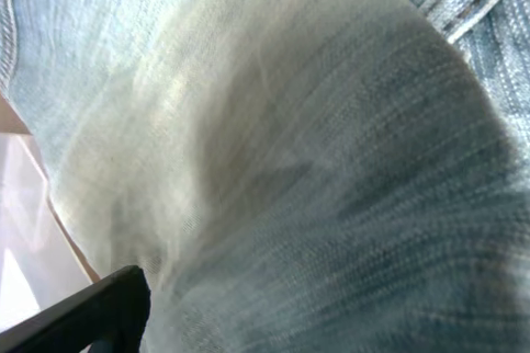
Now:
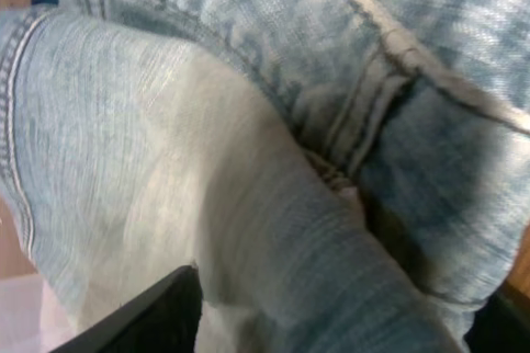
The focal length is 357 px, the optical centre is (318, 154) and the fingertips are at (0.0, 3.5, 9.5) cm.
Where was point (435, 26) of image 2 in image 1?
out of view
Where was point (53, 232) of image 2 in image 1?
[39, 68]
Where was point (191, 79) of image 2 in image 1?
out of view
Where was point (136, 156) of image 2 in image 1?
out of view
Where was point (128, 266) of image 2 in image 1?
[133, 117]
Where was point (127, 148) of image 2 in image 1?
out of view
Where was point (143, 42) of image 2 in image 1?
out of view
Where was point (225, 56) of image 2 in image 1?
out of view
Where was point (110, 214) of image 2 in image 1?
[113, 59]
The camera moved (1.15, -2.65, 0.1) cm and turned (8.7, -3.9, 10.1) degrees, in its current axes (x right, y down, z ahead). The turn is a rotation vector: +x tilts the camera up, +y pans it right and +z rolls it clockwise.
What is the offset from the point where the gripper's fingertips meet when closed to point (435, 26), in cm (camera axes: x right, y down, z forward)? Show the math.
In image 1: out of view, so can't triangulate
Estimated depth ≈ 8.0 cm
Right of the camera = (x - centre x) * depth / focal length = (435 - 318) * 8.0 / 357 = 2.6 cm
Down from the camera = (y - centre y) * depth / focal length = (26 - 154) * 8.0 / 357 = -2.9 cm
Offset = (right, down, depth) - fingertips = (2.6, -2.9, 8.0) - (0.0, 3.5, 9.5) = (2.6, -6.4, -1.5) cm
Between the fingers? no
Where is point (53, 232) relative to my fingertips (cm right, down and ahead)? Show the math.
In image 1: (39, 68)
Lens distortion: small
Without the rotation = (39, 68) rotated by (-8.7, 3.9, -10.1) degrees = (74, 171)
Parallax in y = 171 - 232 = -61 px
Pixels from centre = 171 - 154 = 17 px
Depth = (focal length * move down - pixels from centre * move ahead) / parallax = (357 * (-2.65) - 17 * 0.1) / (-61) = (-946.05 - 1.7) / (-61) = -947.75 / (-61) = 15.5 cm
Right of the camera ≈ -11.7 cm
Down from the camera ≈ 3.5 cm
Offset = (right, down, depth) - fingertips = (-11.7, 3.5, 15.5) - (0.0, 3.5, 9.5) = (-11.7, 0.0, 6.0) cm
Between the fingers? no
